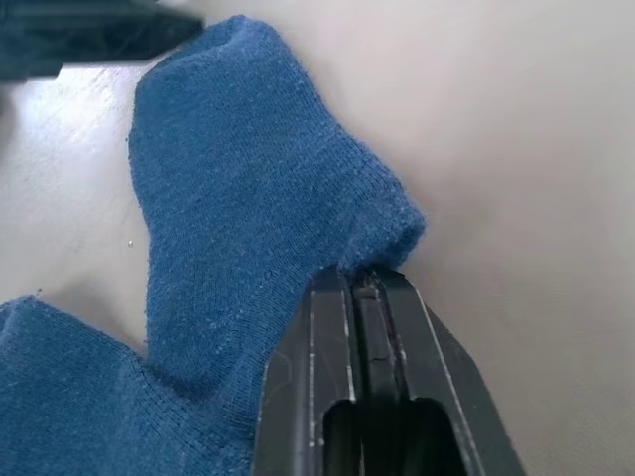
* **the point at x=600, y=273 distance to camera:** 3.3in
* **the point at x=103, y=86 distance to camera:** 7.6in
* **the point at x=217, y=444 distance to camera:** 3.3in
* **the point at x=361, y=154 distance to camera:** 3.9in
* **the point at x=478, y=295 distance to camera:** 3.5in
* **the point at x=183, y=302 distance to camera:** 4.3in
